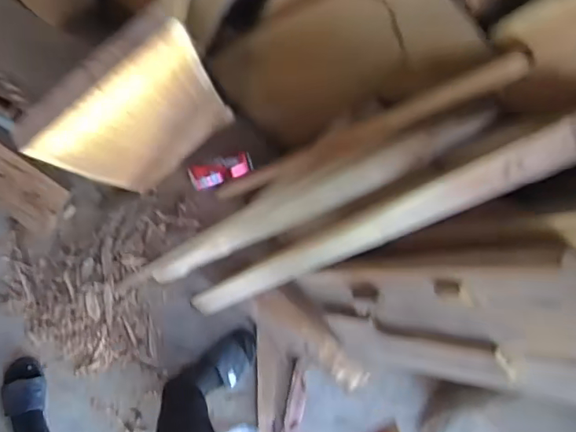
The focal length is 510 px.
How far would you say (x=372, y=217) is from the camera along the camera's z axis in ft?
3.146

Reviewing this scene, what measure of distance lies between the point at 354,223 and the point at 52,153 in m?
0.551

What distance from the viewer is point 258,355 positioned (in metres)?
1.271

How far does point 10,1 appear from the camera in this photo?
3.112 ft

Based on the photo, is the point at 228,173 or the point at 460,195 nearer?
the point at 460,195

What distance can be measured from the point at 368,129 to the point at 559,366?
0.466 meters

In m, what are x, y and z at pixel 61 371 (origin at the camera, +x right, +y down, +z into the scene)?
(-0.562, 0.387, 1.198)

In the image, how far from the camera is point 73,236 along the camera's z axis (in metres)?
1.185

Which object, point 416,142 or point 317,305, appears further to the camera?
point 317,305

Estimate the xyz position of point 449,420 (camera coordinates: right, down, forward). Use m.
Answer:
(0.385, 0.504, 1.337)

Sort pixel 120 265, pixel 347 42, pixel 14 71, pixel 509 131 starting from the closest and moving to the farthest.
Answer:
pixel 509 131, pixel 347 42, pixel 14 71, pixel 120 265

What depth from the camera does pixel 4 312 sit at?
3.815 feet

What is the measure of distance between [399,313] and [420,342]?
9.7 centimetres

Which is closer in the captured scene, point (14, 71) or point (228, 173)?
point (14, 71)

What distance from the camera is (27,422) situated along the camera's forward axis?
1136 mm

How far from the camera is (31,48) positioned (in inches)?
38.36

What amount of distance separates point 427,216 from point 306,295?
402mm

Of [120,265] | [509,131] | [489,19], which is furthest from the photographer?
[120,265]

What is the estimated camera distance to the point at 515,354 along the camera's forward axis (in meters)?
0.885

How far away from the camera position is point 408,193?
0.895 metres

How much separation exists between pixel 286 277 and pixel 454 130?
508 mm

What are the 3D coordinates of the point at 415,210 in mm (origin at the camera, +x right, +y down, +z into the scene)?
(201, -9, 886)

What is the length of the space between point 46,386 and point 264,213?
0.701 meters
